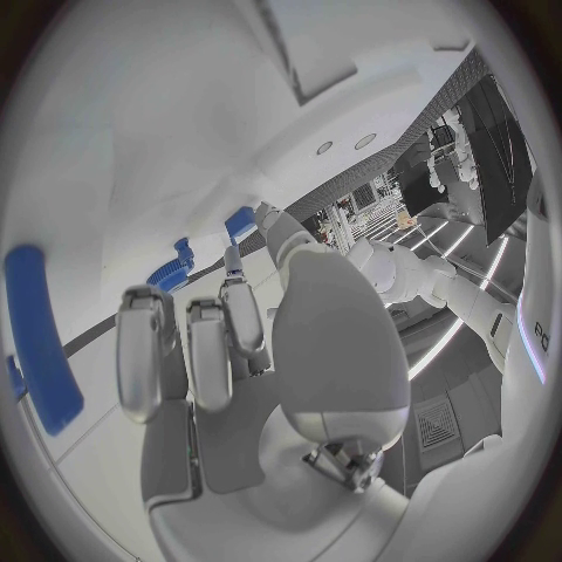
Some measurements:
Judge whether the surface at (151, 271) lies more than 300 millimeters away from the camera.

Nope.

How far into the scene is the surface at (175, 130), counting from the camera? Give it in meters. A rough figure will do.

0.04

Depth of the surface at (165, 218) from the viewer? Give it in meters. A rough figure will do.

0.08

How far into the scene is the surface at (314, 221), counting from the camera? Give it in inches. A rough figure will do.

63

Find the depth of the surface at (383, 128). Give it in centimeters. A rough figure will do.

9

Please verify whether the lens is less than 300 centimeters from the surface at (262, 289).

Yep.

